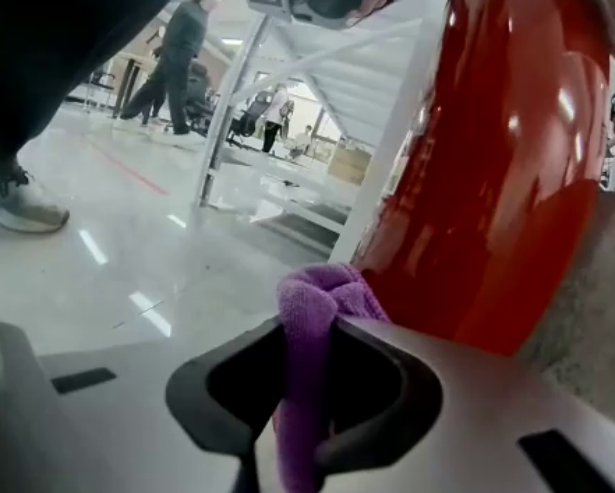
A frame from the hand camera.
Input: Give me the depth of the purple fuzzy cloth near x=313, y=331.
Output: approx. 0.095m
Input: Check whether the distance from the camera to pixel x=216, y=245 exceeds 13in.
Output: yes
